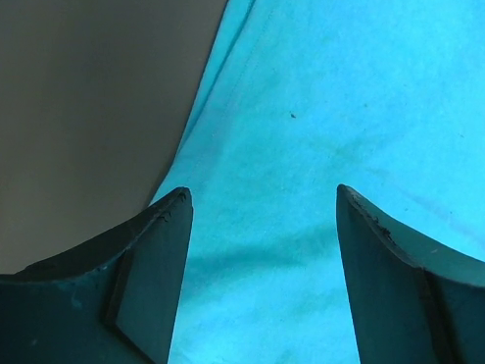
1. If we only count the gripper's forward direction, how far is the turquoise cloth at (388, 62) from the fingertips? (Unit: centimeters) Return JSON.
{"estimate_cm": 12}
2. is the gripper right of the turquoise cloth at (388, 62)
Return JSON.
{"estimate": false}
